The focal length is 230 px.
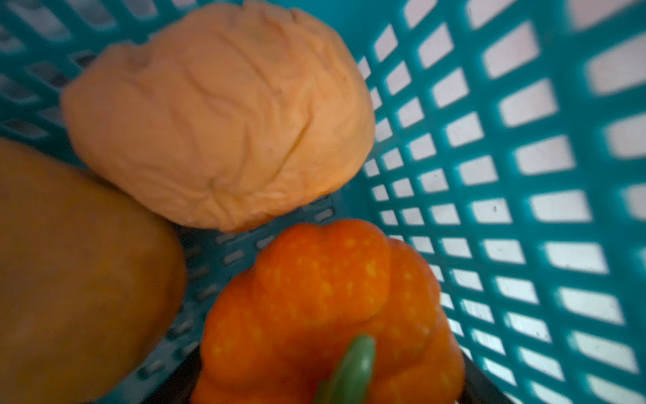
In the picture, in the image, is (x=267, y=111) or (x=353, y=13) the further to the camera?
(x=353, y=13)

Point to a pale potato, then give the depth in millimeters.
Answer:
(216,115), 46 millimeters

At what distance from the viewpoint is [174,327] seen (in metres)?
0.099

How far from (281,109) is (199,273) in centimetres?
8.6

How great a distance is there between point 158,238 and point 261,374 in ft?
0.155

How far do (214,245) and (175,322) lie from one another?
3.5 centimetres

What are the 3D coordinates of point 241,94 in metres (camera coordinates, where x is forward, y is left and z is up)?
(0.047, 0.018, 0.020)

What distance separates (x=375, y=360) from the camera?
0.056 m

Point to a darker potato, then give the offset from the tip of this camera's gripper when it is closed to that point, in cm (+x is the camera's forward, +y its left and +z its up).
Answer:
(80,273), offset (-4.2, 5.6, 3.5)

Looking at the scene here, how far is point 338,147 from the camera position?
0.185ft

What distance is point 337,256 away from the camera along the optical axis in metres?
0.063

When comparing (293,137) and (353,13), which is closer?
(293,137)

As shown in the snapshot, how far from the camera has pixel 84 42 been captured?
0.211 feet

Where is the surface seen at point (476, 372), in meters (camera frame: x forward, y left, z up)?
(0.062, -0.042, -0.045)

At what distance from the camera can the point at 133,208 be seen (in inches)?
2.53

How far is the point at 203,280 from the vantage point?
10.2 cm

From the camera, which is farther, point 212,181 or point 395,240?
point 395,240

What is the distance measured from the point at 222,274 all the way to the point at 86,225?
5.6 centimetres

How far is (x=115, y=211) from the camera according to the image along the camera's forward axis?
61 millimetres

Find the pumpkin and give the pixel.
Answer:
[315, 300]
